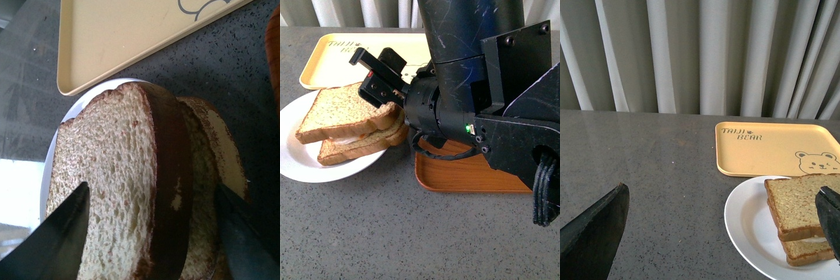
How far must I push the gripper forward so the fingertips line up with the top slice at (111, 180)?
0.014 m.
I'm aiming for the top slice at (111, 180): left or right from here?
Left.
